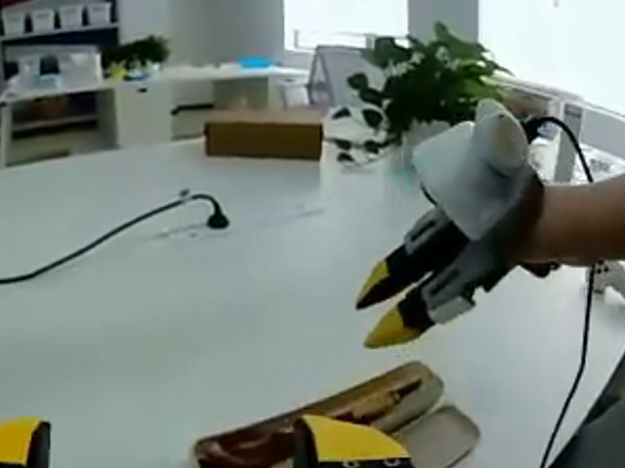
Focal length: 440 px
Comparing how far the spot at column 281, row 387 and the spot at column 239, row 32 are from the camera, the nearer is the spot at column 281, row 387.
Of the spot at column 279, row 40 and the spot at column 559, row 316, the shallower in depth is the spot at column 559, row 316.
The distance separating the spot at column 559, row 316 and the spot at column 281, row 387 is roughly 0.41 meters.
In this photo, of the spot at column 5, row 103 and the spot at column 285, row 168, the more distant one is the spot at column 5, row 103.
The estimated distance from the spot at column 5, row 103 to the spot at column 279, row 40 is 3.12 meters.
In this image, the depth of the spot at column 36, row 53 is roughly 4.36 meters.
